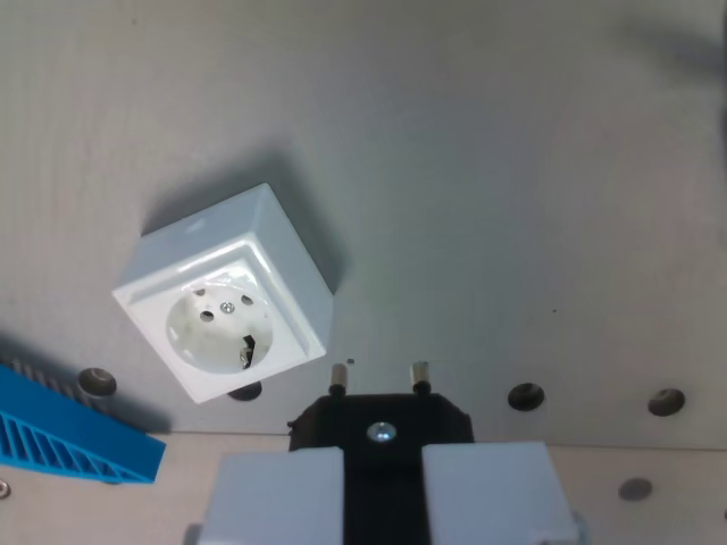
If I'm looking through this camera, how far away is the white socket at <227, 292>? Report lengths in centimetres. 27.5 centimetres, roughly.
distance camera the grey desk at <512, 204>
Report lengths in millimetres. Approximately 292 millimetres.
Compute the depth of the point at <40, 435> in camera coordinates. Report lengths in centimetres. Around 31.9 centimetres.
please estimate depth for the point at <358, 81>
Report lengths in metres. It's 0.266 metres away.
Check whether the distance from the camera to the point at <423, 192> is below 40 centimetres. Yes
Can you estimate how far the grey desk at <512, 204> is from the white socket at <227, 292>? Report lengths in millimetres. Approximately 122 millimetres.
